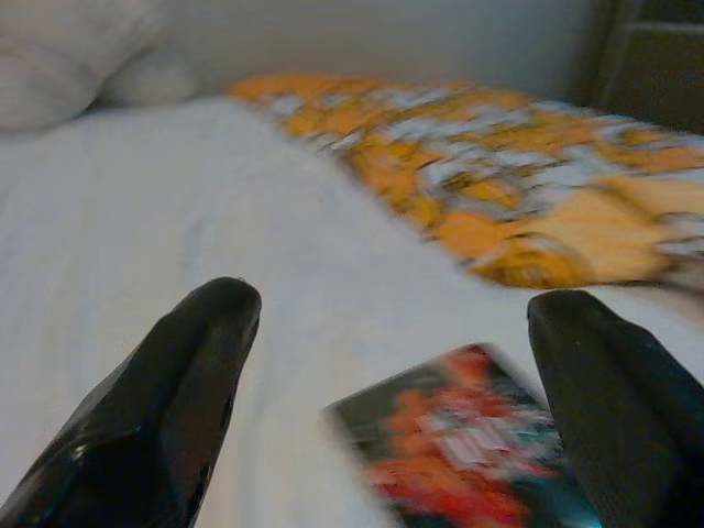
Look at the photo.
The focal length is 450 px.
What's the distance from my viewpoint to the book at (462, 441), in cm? Approximately 29.0 centimeters.
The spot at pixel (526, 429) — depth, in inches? Approximately 11.8 inches.
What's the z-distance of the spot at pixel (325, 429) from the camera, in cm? Approximately 29.7 centimeters.
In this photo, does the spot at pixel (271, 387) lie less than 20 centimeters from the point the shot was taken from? No.
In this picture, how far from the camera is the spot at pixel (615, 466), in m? Approximately 0.071 meters.
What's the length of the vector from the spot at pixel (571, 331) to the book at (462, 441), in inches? Approximately 9.1 inches.
